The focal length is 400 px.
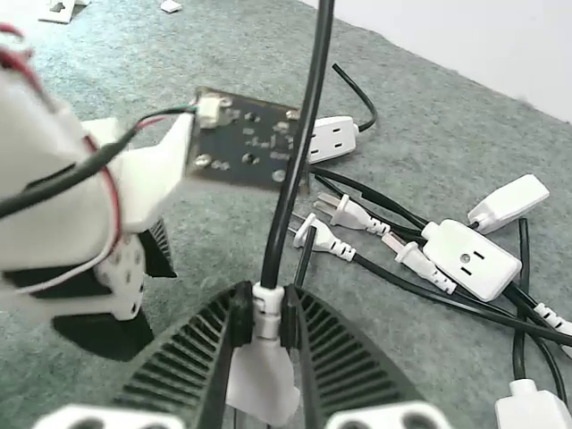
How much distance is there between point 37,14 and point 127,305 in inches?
18.45

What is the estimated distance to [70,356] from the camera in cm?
23.8

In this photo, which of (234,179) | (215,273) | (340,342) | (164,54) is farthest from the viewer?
(164,54)

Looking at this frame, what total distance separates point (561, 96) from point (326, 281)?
1.281ft

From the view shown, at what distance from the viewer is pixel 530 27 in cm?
45.7

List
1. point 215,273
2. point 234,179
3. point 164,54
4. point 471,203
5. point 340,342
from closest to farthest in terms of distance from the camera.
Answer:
point 340,342
point 234,179
point 215,273
point 471,203
point 164,54

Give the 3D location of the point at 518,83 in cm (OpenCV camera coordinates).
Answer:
(28.7, -15.5, 49.4)

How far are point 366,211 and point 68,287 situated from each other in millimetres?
232

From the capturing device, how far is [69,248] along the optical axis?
5.55 inches

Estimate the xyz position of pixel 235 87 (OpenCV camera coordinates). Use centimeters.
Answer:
(-4.8, -12.7, 41.6)

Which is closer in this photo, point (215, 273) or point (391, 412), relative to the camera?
point (391, 412)

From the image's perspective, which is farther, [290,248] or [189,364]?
[290,248]

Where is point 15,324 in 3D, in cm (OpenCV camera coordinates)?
(-16.2, 6.9, 24.7)

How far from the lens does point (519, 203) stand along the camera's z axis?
326 millimetres

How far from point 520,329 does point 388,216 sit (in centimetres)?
12.4

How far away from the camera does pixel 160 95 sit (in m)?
0.399

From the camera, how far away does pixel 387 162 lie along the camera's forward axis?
1.282 feet

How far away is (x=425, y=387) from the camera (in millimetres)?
255

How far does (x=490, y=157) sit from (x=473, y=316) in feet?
0.611

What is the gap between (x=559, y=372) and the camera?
26.9 centimetres

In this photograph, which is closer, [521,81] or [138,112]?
[138,112]

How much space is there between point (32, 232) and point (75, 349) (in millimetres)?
134

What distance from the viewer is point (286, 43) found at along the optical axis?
474mm
